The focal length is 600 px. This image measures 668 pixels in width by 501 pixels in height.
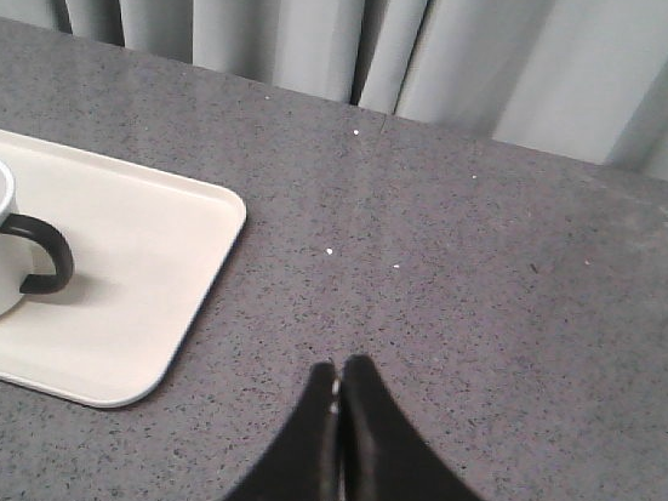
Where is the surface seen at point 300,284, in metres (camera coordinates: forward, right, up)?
(0.473, -0.027, -0.027)

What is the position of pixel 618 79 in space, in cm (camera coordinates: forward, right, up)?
(59.0, 28.1, 16.9)

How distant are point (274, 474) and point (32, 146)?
21.20 inches

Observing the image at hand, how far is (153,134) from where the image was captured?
58.1 cm

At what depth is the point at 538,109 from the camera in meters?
0.654

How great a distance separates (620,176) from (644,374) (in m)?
0.259

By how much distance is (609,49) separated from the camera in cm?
58.0

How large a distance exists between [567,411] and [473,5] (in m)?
0.374

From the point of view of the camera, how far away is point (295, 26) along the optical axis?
2.077ft

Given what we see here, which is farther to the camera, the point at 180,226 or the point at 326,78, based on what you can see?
the point at 326,78

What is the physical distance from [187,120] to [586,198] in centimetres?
41.1

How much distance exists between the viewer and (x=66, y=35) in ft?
2.251

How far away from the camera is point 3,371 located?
38.1 centimetres

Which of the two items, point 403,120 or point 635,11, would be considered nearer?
point 635,11

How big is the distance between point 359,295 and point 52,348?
22.1 cm

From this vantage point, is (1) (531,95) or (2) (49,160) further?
(1) (531,95)

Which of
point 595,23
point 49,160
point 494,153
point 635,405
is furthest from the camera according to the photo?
point 494,153

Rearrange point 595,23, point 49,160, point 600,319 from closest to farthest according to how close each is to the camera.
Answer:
point 600,319, point 49,160, point 595,23

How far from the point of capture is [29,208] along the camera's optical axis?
48.8 cm

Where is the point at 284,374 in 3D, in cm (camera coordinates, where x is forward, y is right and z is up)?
(41.4, -3.4, -8.5)

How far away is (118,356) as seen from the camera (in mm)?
403

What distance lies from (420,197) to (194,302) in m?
0.242

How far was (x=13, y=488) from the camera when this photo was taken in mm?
339
